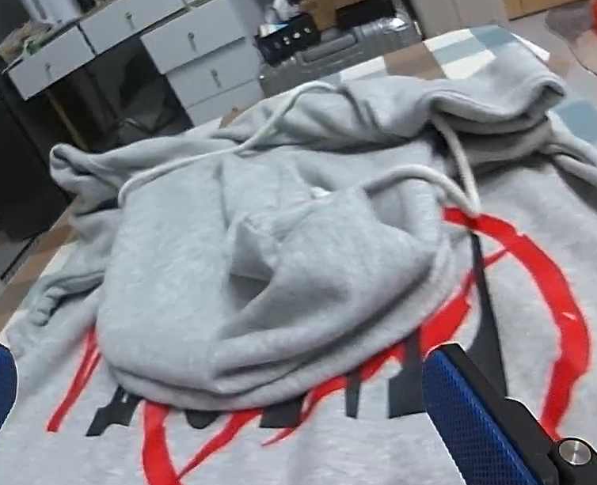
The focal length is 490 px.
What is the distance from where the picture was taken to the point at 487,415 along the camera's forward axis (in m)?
0.087

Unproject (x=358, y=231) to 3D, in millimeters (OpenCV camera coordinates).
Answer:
(28, -5, 225)

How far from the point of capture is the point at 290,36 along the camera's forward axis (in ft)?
3.952

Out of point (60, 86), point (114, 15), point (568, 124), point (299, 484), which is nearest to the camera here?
point (299, 484)

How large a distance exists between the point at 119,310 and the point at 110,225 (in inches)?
6.56

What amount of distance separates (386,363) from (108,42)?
5.141ft

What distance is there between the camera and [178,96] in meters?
1.573

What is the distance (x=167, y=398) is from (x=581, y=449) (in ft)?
0.749

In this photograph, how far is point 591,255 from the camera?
0.728ft

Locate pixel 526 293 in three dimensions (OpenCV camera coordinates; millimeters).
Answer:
(115, 27, 226)

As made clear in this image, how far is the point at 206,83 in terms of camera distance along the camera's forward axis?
1.532 meters

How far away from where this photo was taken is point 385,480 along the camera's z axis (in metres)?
0.184

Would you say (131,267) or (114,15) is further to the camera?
(114,15)

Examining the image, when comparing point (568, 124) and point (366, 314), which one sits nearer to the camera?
point (366, 314)

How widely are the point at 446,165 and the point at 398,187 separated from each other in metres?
0.053

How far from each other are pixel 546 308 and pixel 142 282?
0.259m

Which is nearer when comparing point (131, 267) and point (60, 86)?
point (131, 267)

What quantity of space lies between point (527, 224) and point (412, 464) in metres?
0.150

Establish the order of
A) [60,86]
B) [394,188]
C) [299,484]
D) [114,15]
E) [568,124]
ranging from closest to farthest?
[299,484] → [394,188] → [568,124] → [114,15] → [60,86]

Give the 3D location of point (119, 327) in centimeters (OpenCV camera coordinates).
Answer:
(-11.3, 5.7, 29.8)

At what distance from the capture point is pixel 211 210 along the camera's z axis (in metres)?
0.380

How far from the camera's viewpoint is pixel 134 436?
0.821 feet

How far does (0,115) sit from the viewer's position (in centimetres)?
166.6
